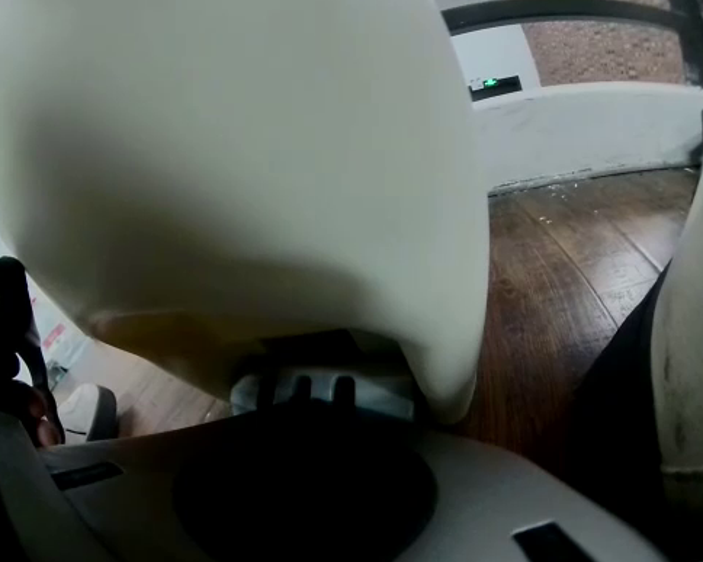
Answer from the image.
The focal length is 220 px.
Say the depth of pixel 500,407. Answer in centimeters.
9.5
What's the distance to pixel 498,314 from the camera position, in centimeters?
13.5
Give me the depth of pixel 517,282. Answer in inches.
5.8
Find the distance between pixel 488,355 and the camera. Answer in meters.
0.118
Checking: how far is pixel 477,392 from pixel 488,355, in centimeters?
2.4
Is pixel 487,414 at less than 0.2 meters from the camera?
Yes
